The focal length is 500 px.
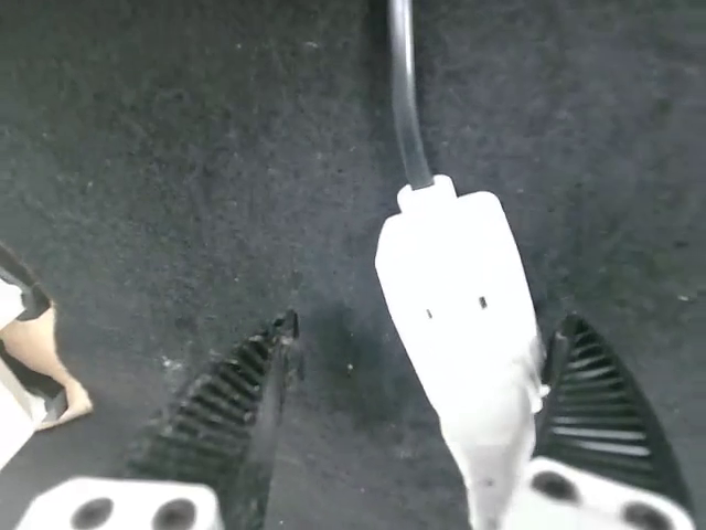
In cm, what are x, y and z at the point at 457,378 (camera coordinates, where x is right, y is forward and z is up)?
(2.6, 11.6, -2.8)

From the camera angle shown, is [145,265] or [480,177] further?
[145,265]

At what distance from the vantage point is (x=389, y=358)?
0.148 m

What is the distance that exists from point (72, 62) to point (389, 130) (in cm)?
7.9

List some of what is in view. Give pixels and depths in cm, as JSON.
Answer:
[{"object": "white outlet socket", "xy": [452, 286], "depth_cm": 11.0}]

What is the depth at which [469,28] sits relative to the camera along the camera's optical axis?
0.102 meters

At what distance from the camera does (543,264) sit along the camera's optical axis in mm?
124

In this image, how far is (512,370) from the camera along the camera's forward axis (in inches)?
4.41

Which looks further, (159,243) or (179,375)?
(179,375)

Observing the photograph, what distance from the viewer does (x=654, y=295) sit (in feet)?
0.401

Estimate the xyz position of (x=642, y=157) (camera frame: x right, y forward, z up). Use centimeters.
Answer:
(6.3, 10.8, 2.2)

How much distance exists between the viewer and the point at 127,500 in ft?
0.238

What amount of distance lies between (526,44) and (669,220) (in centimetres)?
5.1

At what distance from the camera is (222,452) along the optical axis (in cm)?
8.4

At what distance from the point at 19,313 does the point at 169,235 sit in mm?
66

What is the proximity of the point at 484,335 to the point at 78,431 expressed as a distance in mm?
167

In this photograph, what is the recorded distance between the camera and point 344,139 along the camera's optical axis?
11.9 centimetres

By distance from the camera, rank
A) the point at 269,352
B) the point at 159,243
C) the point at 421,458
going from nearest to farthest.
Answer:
1. the point at 269,352
2. the point at 159,243
3. the point at 421,458
